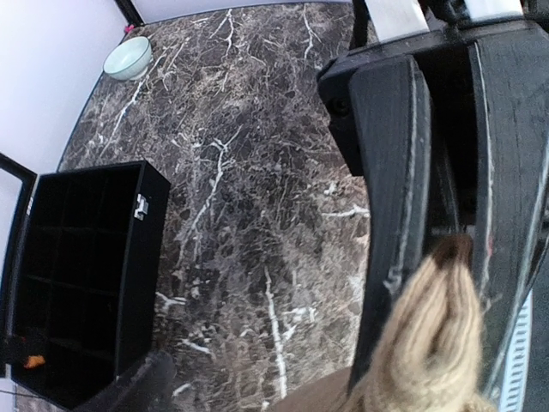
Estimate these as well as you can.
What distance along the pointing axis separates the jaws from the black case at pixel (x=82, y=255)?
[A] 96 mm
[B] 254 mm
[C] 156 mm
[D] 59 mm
B
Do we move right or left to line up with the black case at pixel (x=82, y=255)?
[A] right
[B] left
B
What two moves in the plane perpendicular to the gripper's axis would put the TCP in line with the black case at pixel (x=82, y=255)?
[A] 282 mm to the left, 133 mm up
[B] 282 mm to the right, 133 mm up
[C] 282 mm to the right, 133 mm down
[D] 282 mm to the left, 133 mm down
D
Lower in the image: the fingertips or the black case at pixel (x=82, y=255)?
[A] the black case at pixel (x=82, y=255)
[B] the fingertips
B
